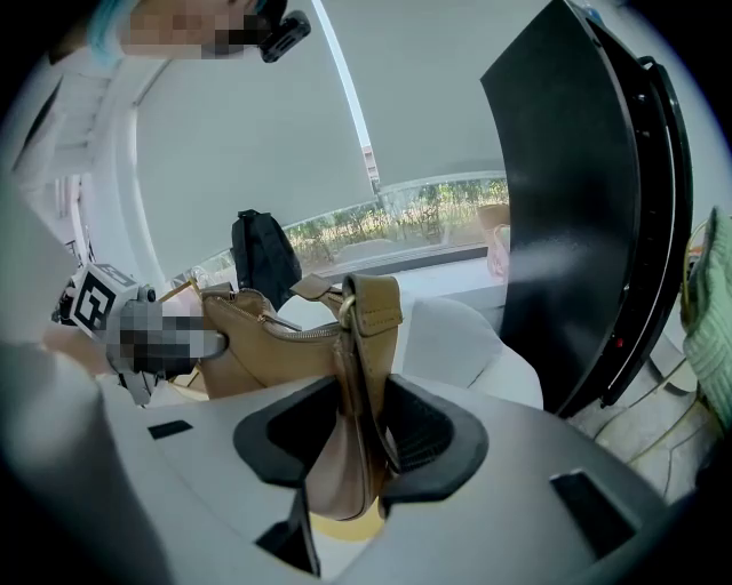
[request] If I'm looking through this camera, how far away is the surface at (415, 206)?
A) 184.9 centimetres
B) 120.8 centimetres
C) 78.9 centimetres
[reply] C
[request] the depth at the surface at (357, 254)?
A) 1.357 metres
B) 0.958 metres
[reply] B
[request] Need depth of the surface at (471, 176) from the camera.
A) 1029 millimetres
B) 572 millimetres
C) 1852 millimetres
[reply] B
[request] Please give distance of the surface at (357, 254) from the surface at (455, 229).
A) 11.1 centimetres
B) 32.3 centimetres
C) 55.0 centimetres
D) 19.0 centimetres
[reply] C
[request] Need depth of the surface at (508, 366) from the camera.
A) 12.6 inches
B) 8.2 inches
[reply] A
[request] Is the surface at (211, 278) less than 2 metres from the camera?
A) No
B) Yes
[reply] B
